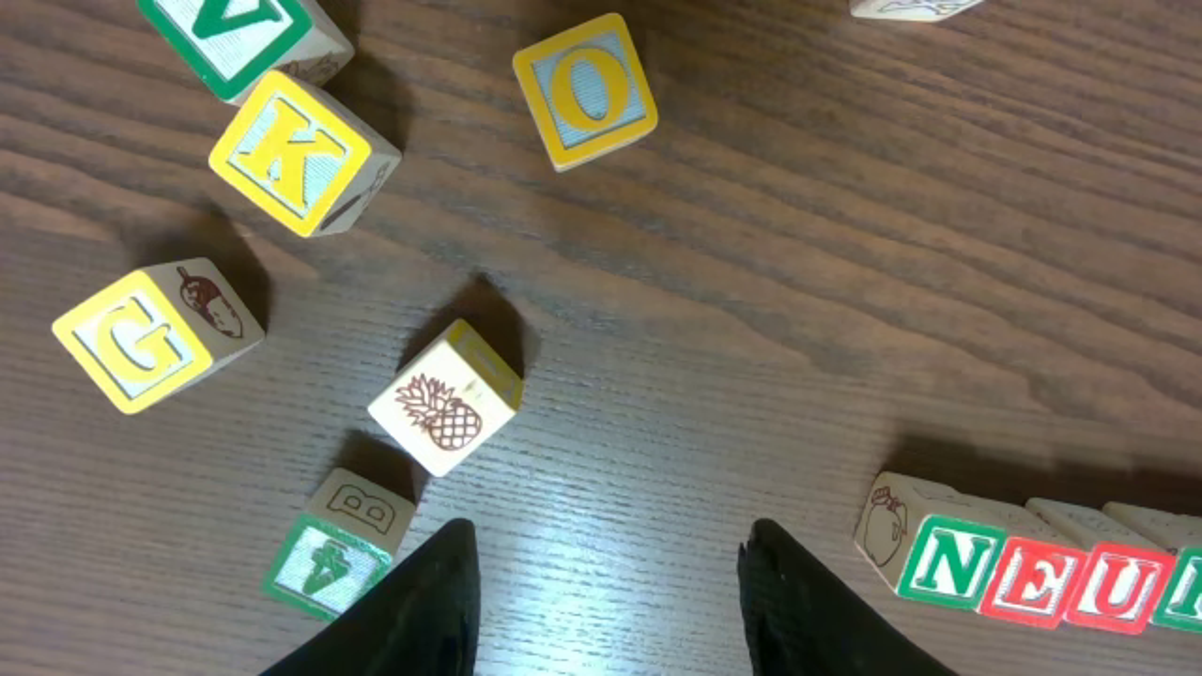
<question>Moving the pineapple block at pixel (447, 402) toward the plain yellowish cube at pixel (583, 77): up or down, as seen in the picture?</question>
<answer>up</answer>
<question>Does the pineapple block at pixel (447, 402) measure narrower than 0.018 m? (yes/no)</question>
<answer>no</answer>
